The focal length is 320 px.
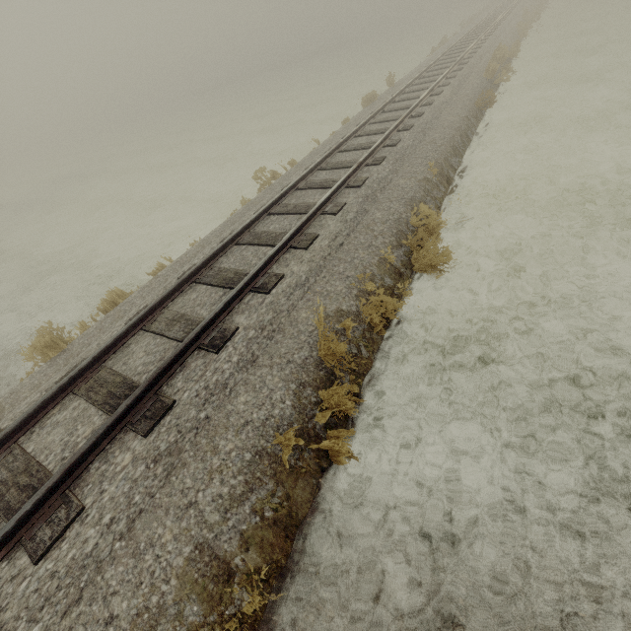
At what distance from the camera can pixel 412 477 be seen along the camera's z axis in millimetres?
3703

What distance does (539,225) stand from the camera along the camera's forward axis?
6.93m

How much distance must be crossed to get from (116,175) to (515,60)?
87.3 ft

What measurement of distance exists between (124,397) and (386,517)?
12.4 ft

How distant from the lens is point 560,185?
7992 mm

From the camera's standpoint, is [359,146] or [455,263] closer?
[455,263]

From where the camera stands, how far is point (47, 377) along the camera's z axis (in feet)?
18.6

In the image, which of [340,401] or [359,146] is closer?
[340,401]

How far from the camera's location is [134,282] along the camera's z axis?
9.45 meters

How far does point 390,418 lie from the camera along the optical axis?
4.32 m

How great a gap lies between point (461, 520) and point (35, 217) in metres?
25.7

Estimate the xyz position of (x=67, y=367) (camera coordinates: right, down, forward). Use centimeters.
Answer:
(-433, 90, 552)

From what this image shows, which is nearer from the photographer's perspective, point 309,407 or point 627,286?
point 309,407

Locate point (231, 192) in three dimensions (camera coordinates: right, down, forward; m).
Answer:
(-3.79, -5.52, 14.19)

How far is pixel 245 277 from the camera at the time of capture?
607 cm

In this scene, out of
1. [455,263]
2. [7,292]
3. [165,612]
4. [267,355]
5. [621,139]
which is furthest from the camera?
[7,292]

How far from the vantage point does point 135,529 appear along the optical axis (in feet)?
10.8

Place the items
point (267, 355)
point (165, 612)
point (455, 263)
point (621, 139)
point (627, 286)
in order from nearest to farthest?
1. point (165, 612)
2. point (267, 355)
3. point (627, 286)
4. point (455, 263)
5. point (621, 139)

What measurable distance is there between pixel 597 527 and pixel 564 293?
3.65m
